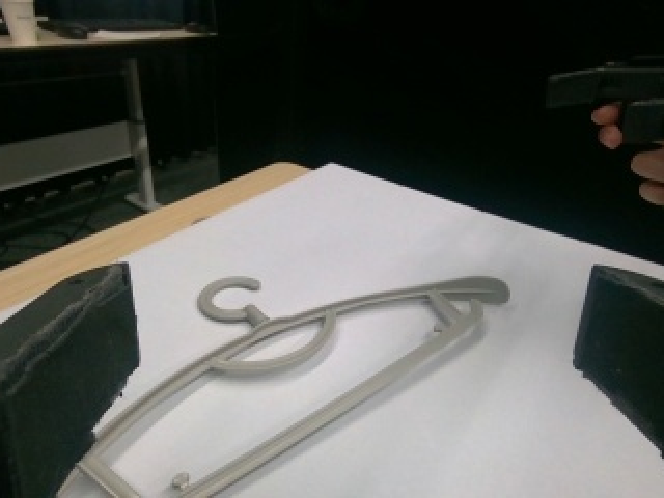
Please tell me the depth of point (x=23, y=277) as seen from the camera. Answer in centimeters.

44.3 centimeters

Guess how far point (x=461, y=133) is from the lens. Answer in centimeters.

109.3 centimeters

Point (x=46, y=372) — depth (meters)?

0.060 meters

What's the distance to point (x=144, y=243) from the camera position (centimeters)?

52.2 centimeters

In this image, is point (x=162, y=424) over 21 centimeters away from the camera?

Yes

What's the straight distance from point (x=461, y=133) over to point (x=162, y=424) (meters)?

0.983 meters

